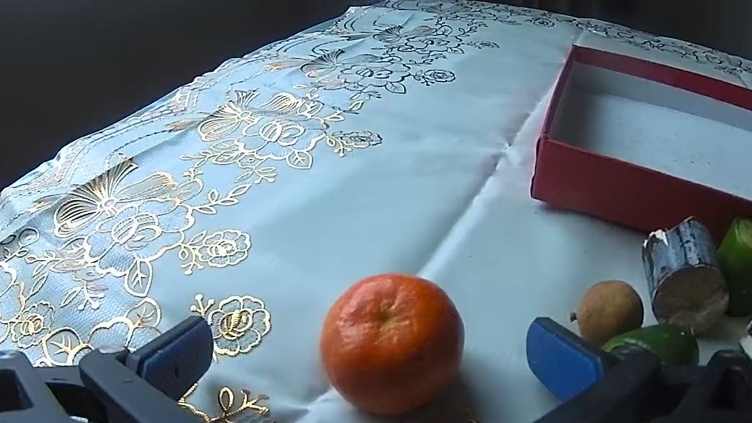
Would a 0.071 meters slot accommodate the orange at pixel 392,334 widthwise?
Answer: yes
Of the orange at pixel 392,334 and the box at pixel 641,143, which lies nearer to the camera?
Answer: orange
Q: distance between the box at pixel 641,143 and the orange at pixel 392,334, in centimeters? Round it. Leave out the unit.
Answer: 24
